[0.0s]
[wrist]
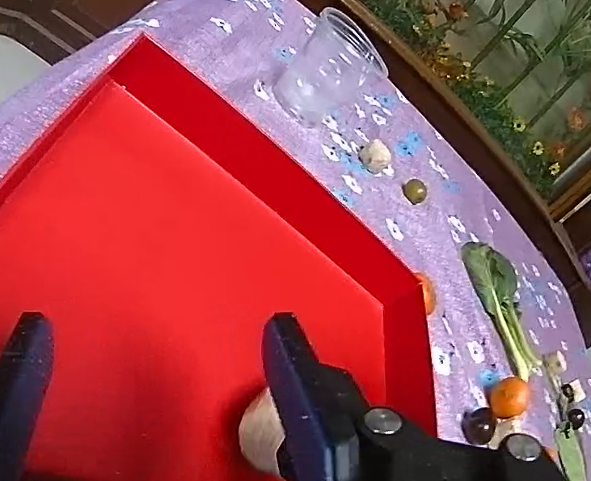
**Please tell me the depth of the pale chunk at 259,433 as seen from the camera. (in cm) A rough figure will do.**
about 17 centimetres

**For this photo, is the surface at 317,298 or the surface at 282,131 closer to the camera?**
the surface at 317,298

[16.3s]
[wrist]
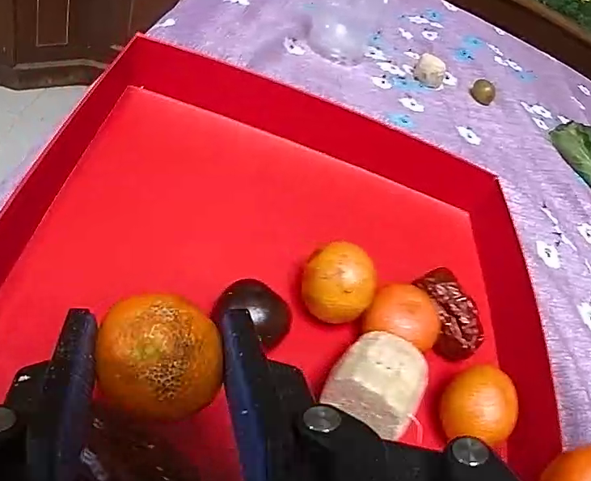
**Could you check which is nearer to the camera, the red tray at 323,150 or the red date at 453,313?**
the red date

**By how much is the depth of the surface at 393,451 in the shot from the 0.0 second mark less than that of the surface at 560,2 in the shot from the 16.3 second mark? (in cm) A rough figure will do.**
117 centimetres

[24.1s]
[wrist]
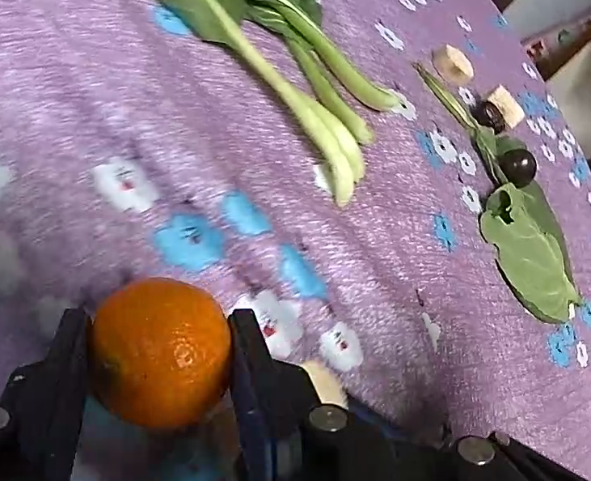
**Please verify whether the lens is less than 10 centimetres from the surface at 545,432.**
nope

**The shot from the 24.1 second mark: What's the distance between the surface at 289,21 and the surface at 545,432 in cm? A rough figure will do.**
about 27 centimetres

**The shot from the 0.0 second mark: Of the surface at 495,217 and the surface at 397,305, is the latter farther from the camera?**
nope

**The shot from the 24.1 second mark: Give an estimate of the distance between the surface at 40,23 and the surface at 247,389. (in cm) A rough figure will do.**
about 16 centimetres

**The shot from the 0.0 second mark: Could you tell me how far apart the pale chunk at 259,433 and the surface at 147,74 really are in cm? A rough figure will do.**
about 18 centimetres

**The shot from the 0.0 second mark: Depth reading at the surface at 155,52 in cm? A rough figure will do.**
about 23 centimetres

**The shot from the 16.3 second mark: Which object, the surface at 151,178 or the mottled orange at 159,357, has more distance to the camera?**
the surface at 151,178

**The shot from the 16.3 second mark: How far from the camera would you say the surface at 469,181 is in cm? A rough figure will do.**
about 30 centimetres

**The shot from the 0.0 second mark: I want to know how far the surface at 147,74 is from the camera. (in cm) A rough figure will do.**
about 24 centimetres

